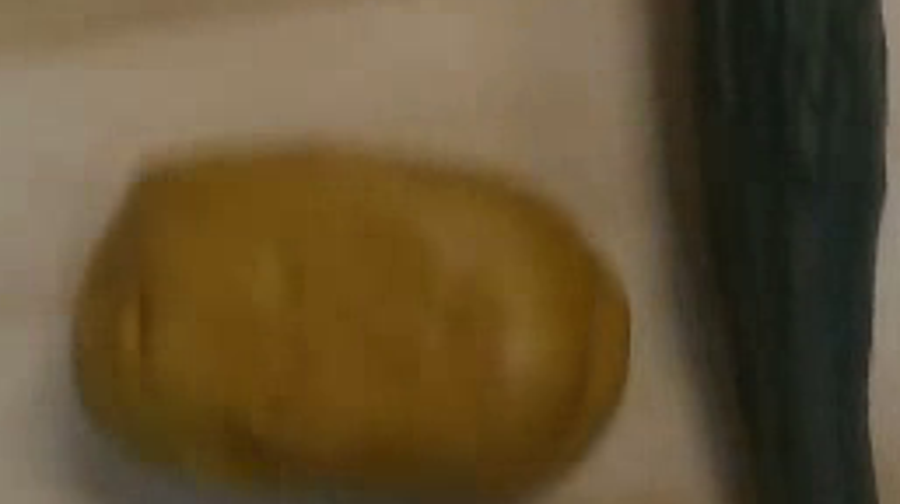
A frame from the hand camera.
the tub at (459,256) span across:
Not found
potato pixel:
(351,327)
